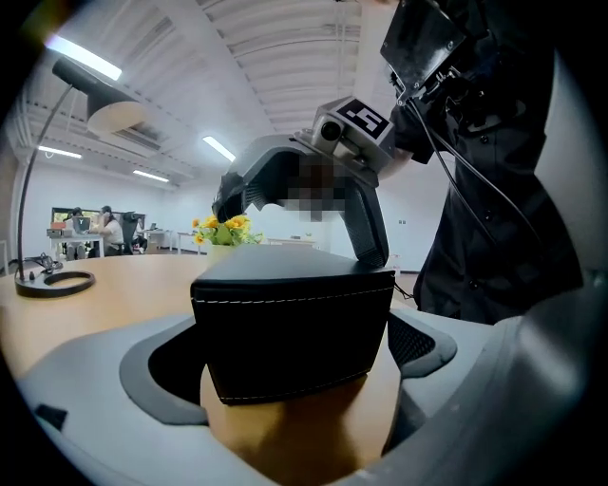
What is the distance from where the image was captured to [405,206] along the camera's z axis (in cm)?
326.3

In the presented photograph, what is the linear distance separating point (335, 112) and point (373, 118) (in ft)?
0.152

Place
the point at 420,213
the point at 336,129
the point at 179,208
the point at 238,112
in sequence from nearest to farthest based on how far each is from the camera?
1. the point at 336,129
2. the point at 238,112
3. the point at 420,213
4. the point at 179,208

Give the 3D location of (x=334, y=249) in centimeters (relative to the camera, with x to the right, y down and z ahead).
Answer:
(74.7, 22.4, 345.8)

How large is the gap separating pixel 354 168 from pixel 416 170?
4.670m

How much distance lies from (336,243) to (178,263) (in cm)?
328.6

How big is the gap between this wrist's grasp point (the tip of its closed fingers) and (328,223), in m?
3.454

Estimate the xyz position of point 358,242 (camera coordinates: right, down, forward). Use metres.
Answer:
(0.050, 0.002, 0.128)

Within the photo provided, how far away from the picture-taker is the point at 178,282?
0.833 feet

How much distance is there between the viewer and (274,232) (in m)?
3.711

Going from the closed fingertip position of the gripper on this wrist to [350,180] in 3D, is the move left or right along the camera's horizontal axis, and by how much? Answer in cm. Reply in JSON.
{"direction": "right", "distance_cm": 3.5}

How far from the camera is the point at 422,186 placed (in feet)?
10.236

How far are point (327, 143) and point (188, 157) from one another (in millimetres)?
4964

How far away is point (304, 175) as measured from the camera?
0.486 feet

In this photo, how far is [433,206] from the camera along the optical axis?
119.03 inches

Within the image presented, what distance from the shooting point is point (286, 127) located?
242.4 centimetres

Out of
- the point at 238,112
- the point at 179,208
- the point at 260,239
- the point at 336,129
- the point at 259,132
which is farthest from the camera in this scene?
the point at 179,208

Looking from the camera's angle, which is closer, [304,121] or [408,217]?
[304,121]

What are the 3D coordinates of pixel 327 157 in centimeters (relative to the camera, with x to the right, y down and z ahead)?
(2.2, -7.9, 12.5)

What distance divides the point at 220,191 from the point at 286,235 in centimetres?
358.7

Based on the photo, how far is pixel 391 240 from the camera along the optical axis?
3328 mm

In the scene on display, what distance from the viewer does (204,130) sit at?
2.219 m

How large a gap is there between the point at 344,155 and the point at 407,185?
14.308 ft

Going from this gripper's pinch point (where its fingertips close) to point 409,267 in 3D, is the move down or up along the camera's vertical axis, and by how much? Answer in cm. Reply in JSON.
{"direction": "down", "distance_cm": 65.4}

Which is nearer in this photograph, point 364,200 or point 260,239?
point 364,200

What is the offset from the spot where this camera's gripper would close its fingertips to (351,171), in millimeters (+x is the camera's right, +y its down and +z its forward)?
(36, -118, 15)

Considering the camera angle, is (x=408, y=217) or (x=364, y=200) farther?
(x=408, y=217)
